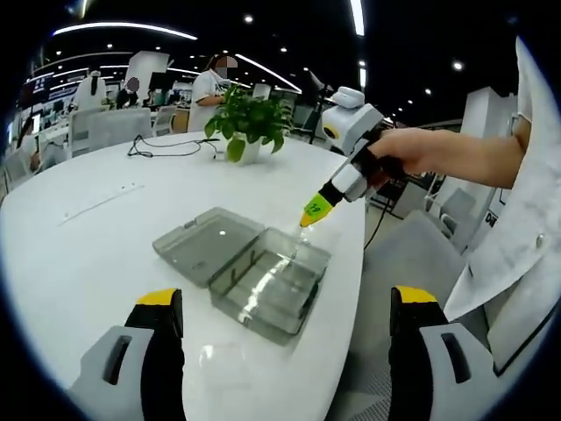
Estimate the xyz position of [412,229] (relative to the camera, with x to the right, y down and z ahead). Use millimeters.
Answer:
(253, 40, 302)

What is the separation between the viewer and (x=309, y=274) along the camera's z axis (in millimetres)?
299

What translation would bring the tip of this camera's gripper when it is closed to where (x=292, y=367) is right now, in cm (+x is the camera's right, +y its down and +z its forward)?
(0.5, 12.4, 4.1)

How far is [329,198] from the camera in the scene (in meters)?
0.21

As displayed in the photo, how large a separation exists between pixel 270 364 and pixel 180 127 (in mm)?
4923

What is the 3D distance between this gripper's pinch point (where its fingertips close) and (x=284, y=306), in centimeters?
14.2

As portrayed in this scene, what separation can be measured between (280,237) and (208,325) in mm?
184

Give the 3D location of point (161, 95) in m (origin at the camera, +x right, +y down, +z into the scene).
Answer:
(-2.343, -2.174, 2.434)

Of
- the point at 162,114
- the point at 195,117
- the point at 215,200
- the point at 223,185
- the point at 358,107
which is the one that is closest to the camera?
the point at 358,107

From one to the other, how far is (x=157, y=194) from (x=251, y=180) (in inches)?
11.88

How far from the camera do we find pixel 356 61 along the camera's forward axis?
2960 mm

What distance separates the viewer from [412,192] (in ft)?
8.04

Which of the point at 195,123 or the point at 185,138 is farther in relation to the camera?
the point at 195,123

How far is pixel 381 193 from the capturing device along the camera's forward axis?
2.84 meters

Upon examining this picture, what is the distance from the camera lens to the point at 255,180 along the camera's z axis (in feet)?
1.98

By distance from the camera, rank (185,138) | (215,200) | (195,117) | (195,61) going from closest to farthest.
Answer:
(215,200)
(185,138)
(195,117)
(195,61)

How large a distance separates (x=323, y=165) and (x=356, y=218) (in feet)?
1.98

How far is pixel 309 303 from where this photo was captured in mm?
206

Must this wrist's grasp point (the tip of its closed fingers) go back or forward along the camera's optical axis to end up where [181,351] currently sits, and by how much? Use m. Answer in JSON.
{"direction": "back", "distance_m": 0.061}

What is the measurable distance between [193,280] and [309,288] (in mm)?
176

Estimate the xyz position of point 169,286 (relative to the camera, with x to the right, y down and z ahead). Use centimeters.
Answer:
(-16.0, 10.7, 20.4)

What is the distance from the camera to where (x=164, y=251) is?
22.0cm

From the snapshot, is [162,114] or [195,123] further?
[162,114]

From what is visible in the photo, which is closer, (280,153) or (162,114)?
(280,153)

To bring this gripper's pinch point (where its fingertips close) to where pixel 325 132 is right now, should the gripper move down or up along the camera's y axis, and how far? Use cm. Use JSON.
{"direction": "up", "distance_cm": 17.0}

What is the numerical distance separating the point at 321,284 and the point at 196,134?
1.19 metres

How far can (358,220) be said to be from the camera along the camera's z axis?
53.3 centimetres
